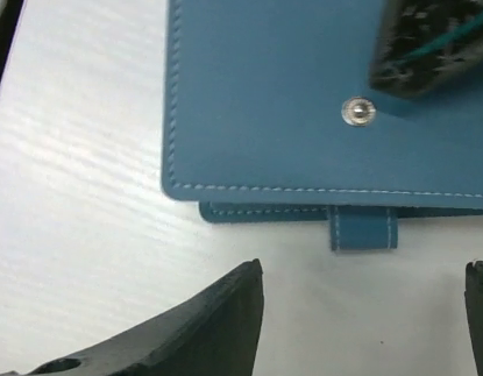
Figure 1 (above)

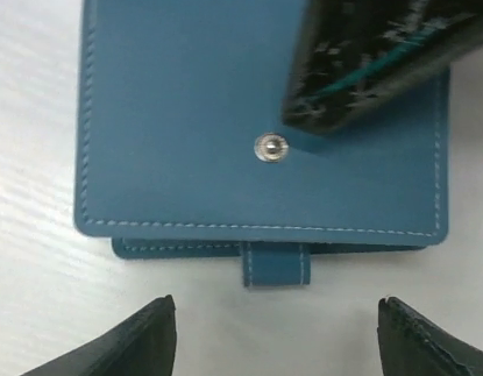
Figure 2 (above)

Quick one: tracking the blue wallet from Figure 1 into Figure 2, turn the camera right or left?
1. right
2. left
2

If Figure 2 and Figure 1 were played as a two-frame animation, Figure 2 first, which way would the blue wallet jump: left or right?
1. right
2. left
1

